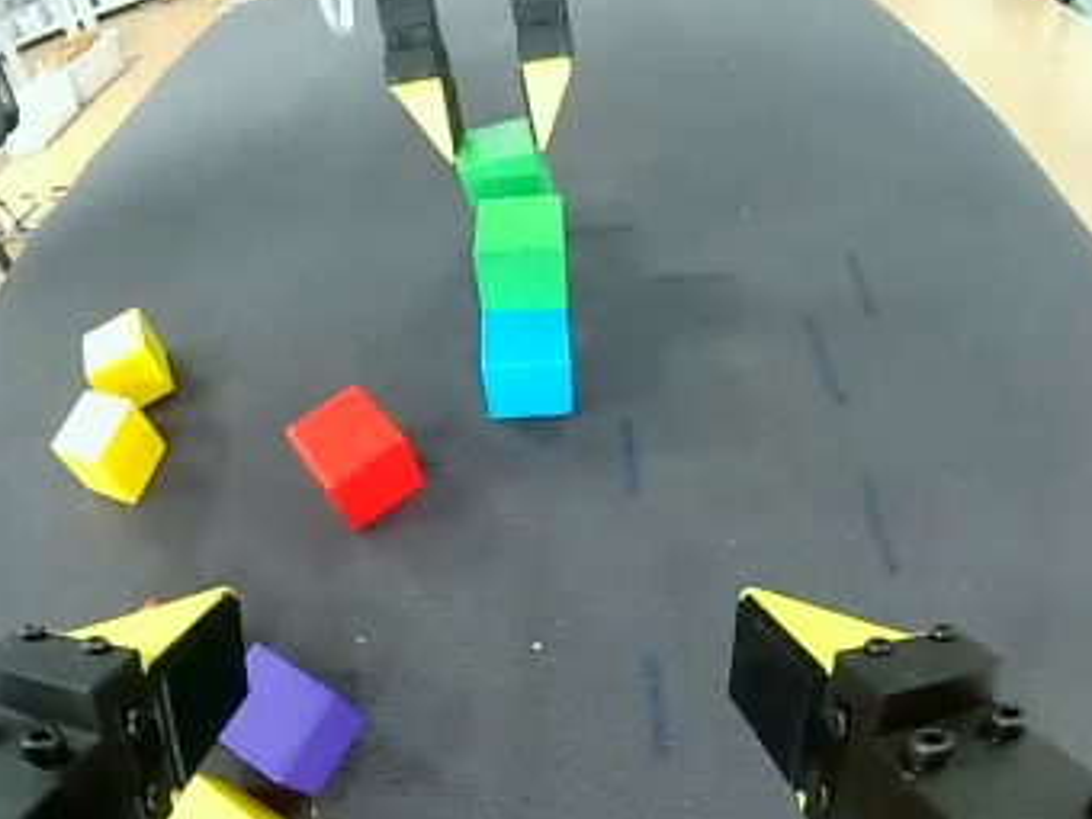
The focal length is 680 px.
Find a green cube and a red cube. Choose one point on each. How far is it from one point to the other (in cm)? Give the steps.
Green cube: at (525, 258), depth ≈ 22.1 cm
Red cube: at (351, 448), depth ≈ 21.0 cm
Difference in the image plane ≈ 8.2 cm
Depth difference = 22.1 - 21.0 = 1.1 cm
Distance = sqrt(difference in the image plane^2 + depth difference^2) = sqrt(8.2^2 + 1.1^2) = 8.3 cm
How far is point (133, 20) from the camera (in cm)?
343.5
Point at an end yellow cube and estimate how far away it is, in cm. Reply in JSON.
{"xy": [123, 351], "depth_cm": 25.1}
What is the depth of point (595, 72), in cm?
42.8
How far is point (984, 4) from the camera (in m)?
2.46
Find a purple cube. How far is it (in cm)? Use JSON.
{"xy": [293, 730], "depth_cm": 15.0}
